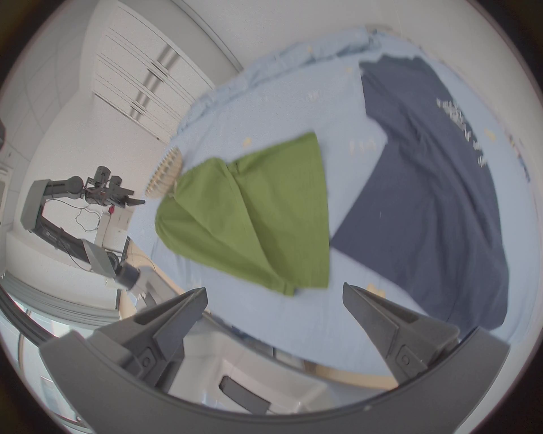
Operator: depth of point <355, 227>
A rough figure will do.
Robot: roughly 18 cm
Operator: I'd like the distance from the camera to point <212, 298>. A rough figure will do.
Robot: roughly 26 cm
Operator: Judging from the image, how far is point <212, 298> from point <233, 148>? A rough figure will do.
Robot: roughly 41 cm
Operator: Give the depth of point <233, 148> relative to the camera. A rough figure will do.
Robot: roughly 42 cm
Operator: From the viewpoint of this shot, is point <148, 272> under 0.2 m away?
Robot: no
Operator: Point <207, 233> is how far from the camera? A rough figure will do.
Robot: roughly 30 cm
